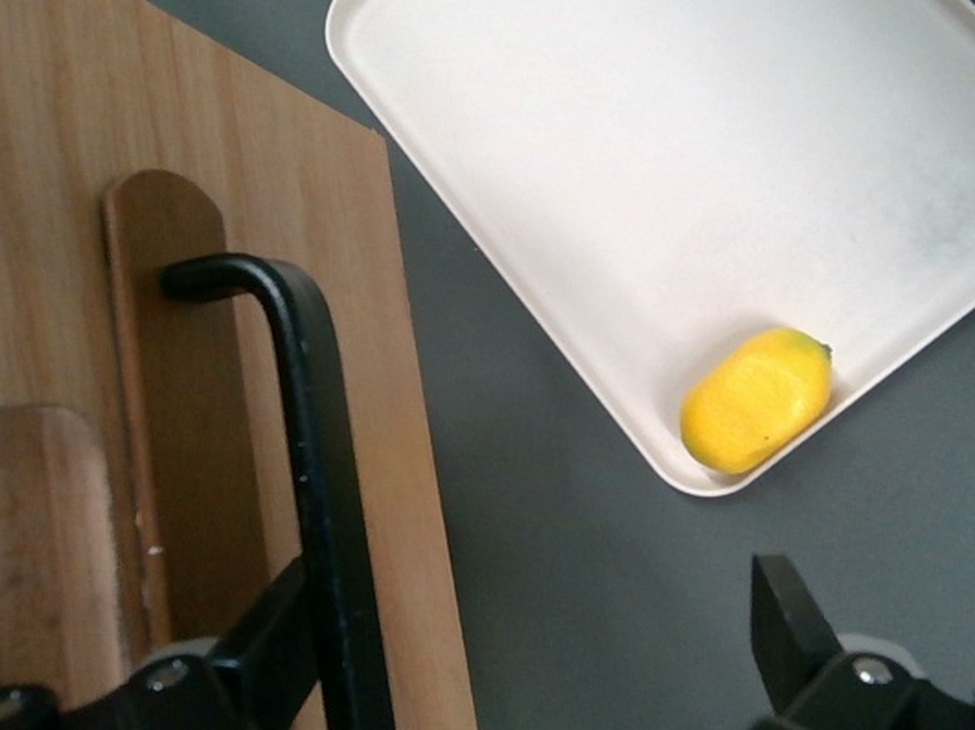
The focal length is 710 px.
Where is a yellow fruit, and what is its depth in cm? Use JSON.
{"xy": [766, 392], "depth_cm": 32.9}
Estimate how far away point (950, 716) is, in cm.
9.4
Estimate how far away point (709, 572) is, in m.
0.38
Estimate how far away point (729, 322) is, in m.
0.38
